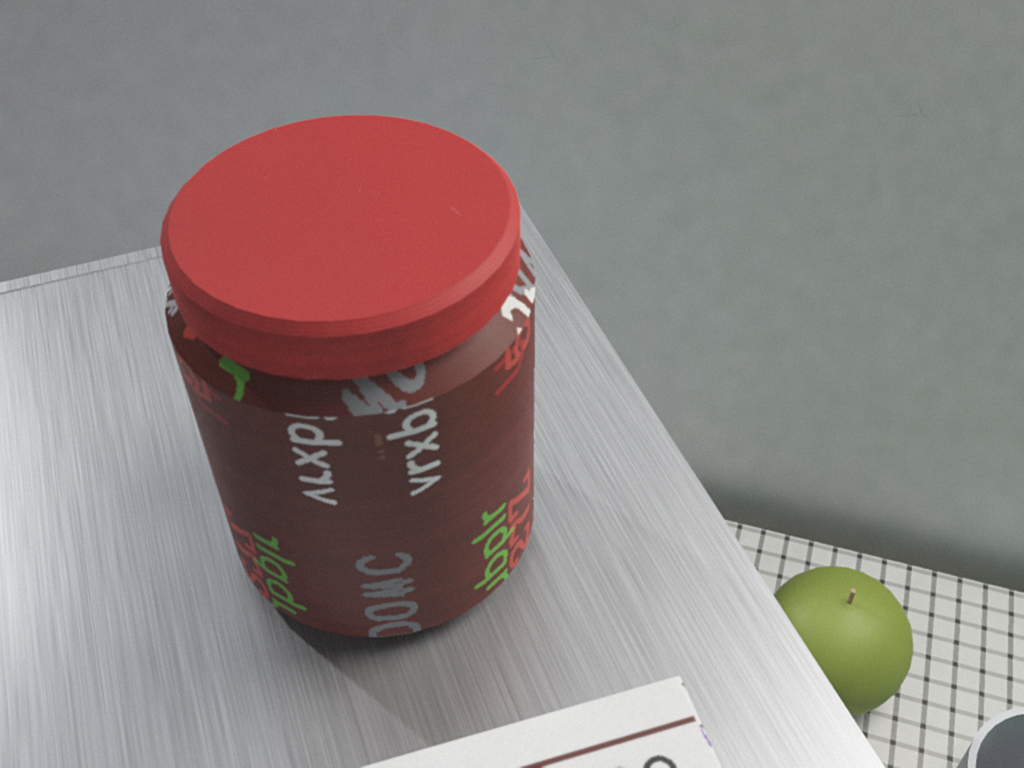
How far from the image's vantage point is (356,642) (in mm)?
272

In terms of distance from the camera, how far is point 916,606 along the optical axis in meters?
0.634

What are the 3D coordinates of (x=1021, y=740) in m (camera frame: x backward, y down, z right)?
(-0.490, 0.157, 0.224)

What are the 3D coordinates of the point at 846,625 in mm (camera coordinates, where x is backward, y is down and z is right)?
(-546, 119, 164)

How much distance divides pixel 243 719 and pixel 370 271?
0.380 ft

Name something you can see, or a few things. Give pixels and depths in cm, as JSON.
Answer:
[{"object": "jar", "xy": [360, 366], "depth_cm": 20.7}]

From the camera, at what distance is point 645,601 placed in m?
0.280

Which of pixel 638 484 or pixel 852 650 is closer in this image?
pixel 638 484

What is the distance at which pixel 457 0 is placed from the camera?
51.5cm

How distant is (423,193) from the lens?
0.227 m

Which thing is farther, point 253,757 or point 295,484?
point 253,757

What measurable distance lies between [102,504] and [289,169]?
123mm

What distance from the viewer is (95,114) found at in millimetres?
639

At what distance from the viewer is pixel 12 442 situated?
0.320m

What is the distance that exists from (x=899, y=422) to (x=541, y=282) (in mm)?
319

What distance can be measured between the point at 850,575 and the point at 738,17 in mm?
282

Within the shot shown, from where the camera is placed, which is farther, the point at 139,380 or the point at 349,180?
the point at 139,380

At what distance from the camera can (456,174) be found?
0.232 metres
